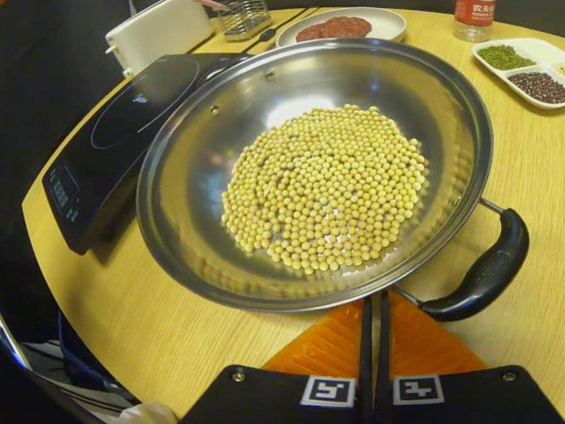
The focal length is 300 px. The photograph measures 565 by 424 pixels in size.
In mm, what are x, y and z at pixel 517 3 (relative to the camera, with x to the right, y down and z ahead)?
(356, -395, 243)

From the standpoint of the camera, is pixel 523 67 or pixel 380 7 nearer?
pixel 523 67

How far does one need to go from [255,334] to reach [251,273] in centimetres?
5.4

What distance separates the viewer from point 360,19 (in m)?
0.371

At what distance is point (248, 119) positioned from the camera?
261 millimetres

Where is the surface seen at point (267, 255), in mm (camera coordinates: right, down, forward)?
(-11, 35, 205)

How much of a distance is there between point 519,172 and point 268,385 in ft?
0.810

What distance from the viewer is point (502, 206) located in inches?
6.96

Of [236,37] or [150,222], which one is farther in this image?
[236,37]

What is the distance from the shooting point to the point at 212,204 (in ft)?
0.775

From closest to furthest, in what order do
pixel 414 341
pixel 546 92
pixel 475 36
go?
pixel 414 341 < pixel 546 92 < pixel 475 36

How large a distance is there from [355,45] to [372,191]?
0.150 meters

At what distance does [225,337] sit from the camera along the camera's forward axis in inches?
8.00

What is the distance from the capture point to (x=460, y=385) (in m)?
0.060

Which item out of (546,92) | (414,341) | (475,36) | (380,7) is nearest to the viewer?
(414,341)

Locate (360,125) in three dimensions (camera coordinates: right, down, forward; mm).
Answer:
(63, -82, 228)

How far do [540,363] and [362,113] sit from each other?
0.863 feet

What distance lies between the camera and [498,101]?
227mm

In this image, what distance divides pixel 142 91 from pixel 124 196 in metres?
0.209

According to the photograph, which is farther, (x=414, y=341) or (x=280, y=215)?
(x=280, y=215)

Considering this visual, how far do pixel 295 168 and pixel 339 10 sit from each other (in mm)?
400

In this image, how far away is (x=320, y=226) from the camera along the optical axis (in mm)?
202

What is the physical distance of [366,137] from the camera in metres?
0.219
